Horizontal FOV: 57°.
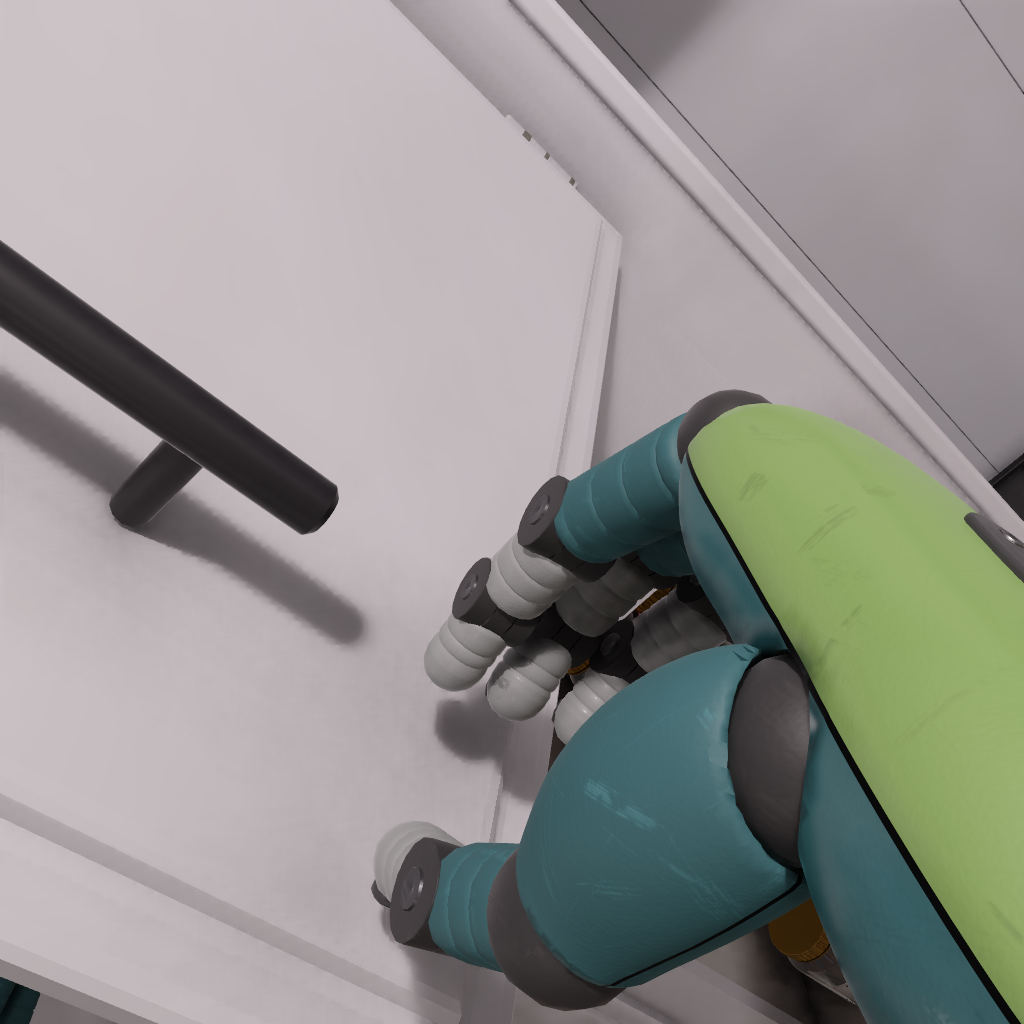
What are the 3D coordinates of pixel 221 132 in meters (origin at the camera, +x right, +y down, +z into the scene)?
(-0.085, -0.112, 0.275)

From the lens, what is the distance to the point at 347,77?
342 millimetres

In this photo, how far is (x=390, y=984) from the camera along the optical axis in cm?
18.7

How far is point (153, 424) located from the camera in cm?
16.8

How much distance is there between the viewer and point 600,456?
551 mm

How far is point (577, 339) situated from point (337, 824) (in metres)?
0.23

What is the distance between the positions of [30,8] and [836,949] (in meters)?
0.28

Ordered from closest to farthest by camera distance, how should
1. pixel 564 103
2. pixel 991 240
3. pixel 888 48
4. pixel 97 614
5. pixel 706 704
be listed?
pixel 706 704 → pixel 97 614 → pixel 564 103 → pixel 888 48 → pixel 991 240

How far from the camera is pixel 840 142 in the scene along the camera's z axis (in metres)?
1.02

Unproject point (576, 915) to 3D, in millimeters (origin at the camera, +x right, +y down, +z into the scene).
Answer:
(8, 47, 109)

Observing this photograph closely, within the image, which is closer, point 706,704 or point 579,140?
point 706,704

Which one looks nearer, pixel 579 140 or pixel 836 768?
pixel 836 768

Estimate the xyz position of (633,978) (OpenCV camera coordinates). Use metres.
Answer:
(0.015, 0.056, 0.113)

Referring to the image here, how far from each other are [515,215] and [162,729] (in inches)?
10.71

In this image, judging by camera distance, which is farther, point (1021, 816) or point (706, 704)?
point (706, 704)

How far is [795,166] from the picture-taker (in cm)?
102.6

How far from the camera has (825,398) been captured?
1.790 feet

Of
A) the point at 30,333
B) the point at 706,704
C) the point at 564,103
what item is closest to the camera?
the point at 706,704

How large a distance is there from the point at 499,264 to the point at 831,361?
0.852ft

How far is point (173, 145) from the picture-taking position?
25.7cm

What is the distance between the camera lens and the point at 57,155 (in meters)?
0.23

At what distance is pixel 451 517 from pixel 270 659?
0.08 meters

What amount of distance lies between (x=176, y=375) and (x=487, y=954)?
110 millimetres
